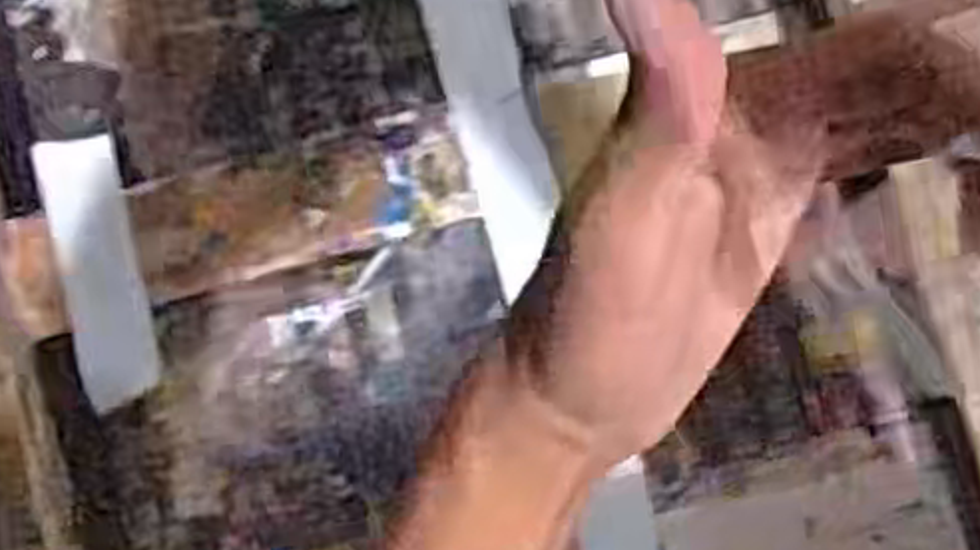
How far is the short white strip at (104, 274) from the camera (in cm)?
69.4
